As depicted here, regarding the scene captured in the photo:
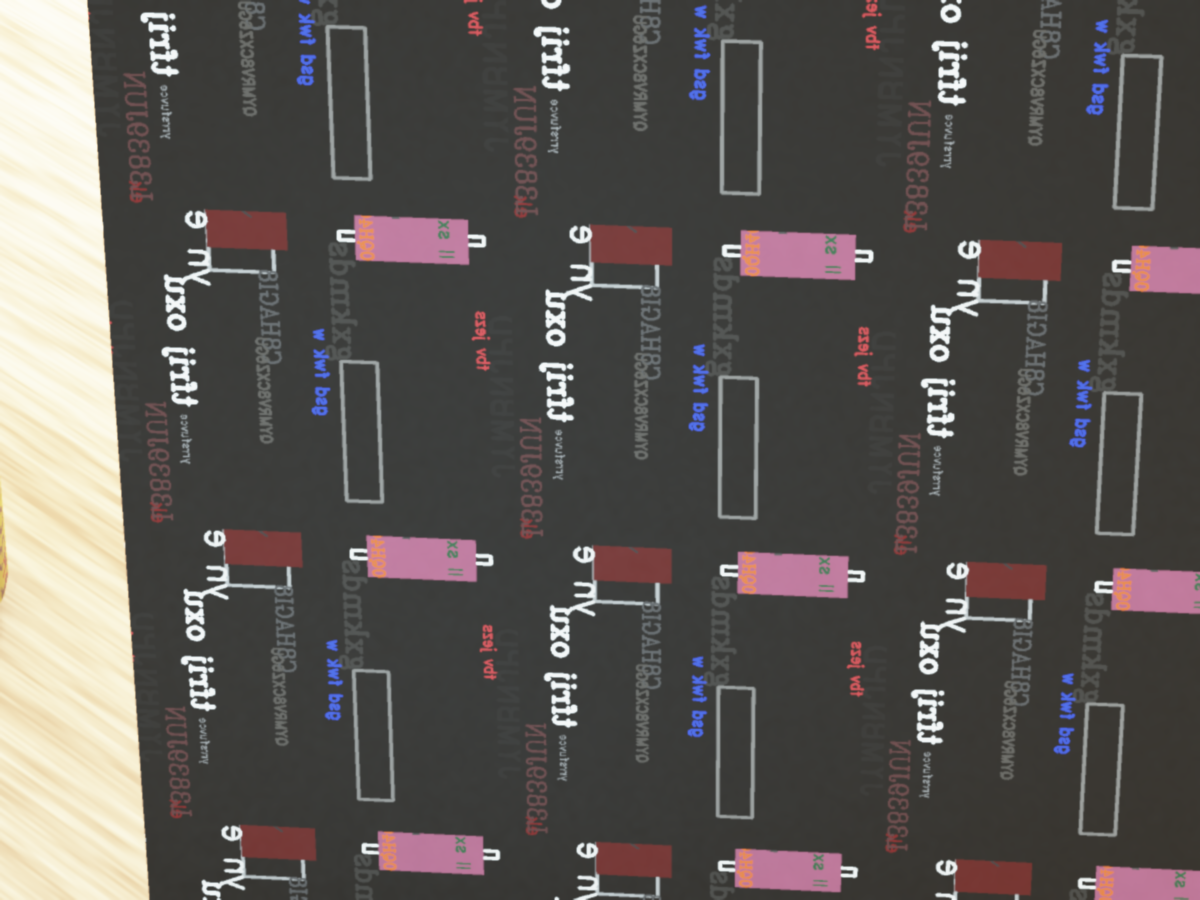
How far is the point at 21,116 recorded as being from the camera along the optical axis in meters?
1.130

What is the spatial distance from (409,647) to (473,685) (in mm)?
11

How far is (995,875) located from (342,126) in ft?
0.511

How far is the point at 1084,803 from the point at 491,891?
0.299ft

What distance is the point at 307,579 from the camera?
0.757m

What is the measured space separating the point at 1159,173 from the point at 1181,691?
87 millimetres

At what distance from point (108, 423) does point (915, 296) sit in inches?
13.27

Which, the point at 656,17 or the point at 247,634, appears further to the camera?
the point at 247,634

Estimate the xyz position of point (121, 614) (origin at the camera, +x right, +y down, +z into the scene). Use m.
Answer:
(-0.089, 0.031, 0.973)

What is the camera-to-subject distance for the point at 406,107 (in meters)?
0.712

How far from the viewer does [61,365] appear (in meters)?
1.046

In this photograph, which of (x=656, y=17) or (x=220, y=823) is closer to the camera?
(x=656, y=17)

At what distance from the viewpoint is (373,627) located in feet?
2.497

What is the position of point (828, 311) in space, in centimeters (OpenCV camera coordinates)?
(3.2, -1.9, 72.5)

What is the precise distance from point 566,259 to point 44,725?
0.827 feet

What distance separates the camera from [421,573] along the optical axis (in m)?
0.755

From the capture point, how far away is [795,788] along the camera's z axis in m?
0.771

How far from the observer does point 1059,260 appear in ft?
2.351

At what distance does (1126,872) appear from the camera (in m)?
0.774

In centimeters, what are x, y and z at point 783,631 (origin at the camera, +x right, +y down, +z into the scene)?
(2.7, 2.6, 75.5)
